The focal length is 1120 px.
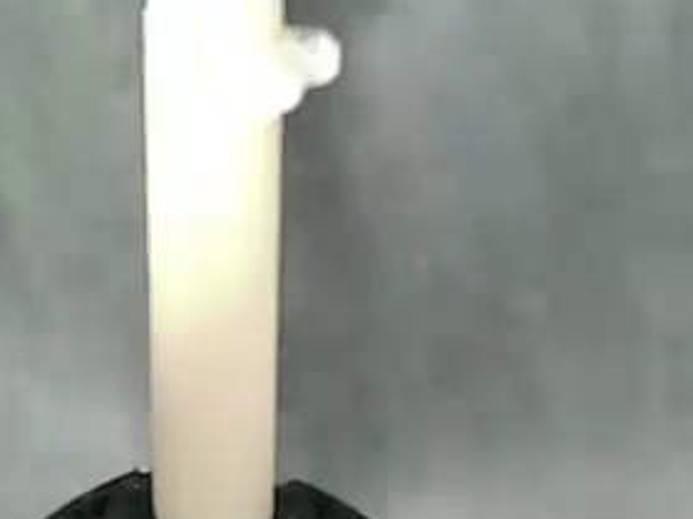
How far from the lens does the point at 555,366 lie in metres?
0.128

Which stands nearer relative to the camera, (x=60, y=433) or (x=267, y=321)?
(x=267, y=321)

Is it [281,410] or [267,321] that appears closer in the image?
[267,321]

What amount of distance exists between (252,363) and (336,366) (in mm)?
21

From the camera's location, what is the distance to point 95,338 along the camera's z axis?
0.125 metres

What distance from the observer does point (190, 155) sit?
0.100 metres

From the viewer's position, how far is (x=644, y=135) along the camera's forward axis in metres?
0.120

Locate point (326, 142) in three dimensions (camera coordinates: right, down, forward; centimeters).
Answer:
(-0.2, -1.2, 11.8)

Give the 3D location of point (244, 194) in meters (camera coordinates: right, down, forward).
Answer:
(-0.009, -0.006, 0.102)

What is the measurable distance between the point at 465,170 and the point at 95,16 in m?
0.041

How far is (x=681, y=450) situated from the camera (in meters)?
0.133

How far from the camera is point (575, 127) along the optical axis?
0.391ft

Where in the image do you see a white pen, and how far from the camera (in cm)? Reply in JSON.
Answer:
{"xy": [214, 187], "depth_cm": 10.0}

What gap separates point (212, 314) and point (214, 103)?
0.020 m

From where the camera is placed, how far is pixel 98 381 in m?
0.127

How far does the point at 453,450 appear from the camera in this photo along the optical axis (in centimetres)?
13.2

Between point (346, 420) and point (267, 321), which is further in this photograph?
point (346, 420)
